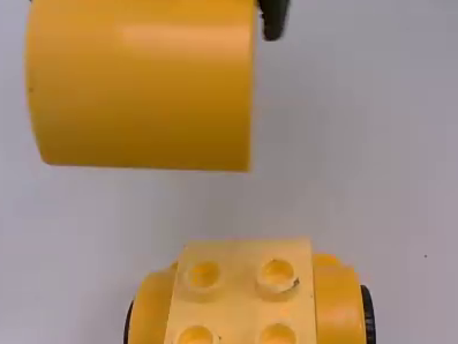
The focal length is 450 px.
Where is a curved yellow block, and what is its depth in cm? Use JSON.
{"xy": [140, 42], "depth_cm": 6.3}
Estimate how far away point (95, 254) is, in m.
0.16
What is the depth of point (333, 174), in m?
0.18
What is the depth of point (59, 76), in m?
0.06
